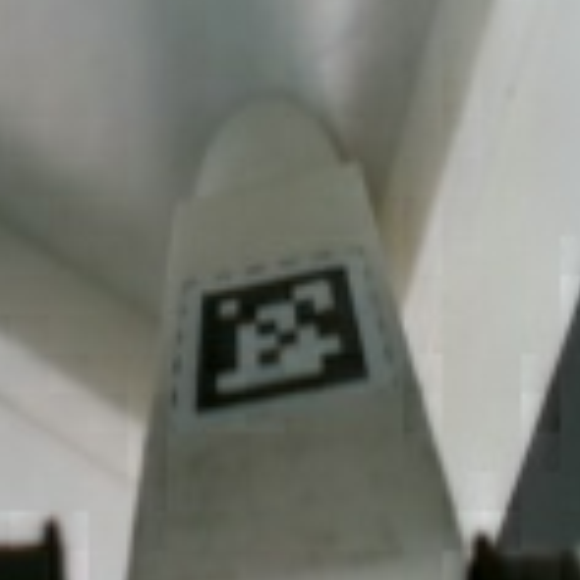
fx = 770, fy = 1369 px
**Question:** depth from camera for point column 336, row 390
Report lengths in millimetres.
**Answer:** 89 mm.

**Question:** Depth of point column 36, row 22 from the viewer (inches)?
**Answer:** 5.6 in.

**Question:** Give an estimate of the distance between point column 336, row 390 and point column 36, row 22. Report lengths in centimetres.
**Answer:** 8.4 cm.

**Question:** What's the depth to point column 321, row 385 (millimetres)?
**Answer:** 90 mm.

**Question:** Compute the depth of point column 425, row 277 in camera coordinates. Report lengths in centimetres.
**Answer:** 13.5 cm.

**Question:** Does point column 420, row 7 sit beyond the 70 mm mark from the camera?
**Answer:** Yep.

